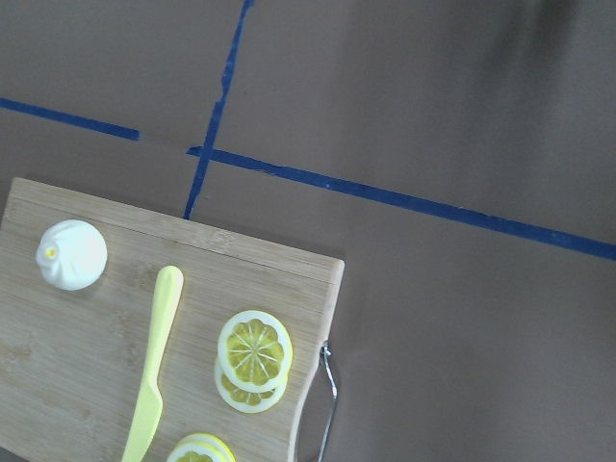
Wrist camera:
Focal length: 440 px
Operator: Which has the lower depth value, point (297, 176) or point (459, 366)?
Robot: point (459, 366)
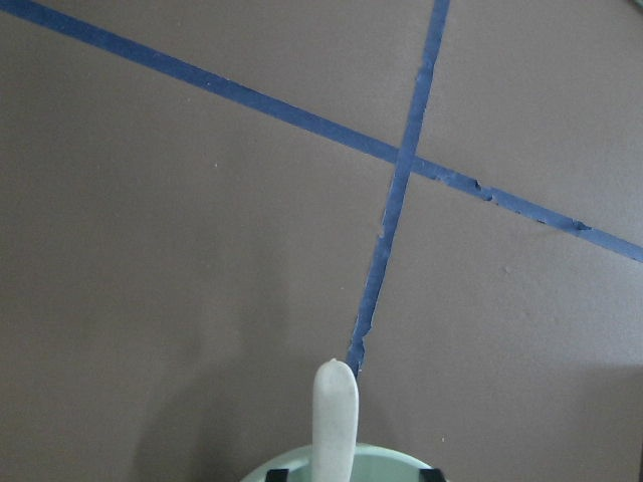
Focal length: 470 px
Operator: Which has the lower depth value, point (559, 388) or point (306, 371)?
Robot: point (306, 371)
